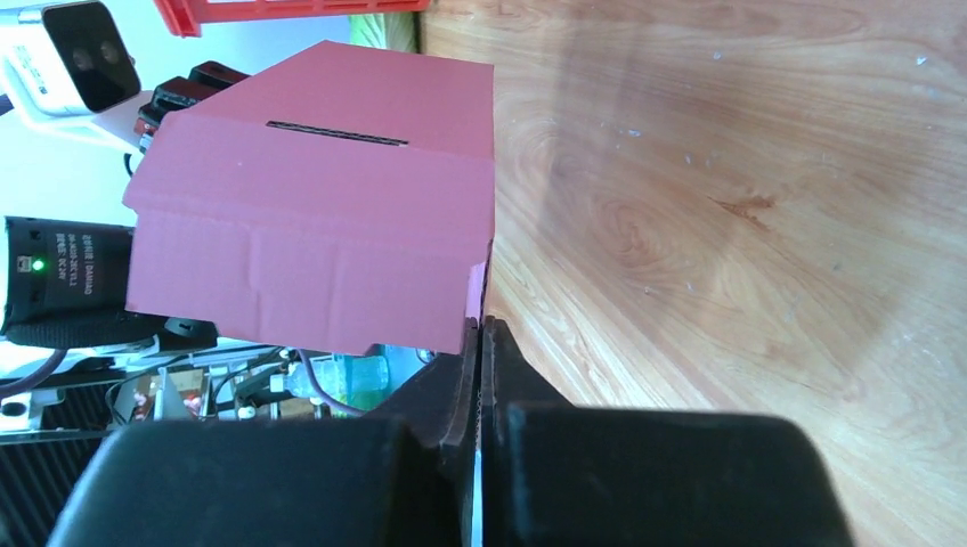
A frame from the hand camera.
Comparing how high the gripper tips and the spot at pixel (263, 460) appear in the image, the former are higher.
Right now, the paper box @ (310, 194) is 2.4 inches from the gripper tips.
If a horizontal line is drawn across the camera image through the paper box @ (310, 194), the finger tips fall below it.
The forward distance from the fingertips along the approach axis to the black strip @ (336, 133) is 0.9 inches.
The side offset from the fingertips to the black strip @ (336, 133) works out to 1.2 inches to the left.
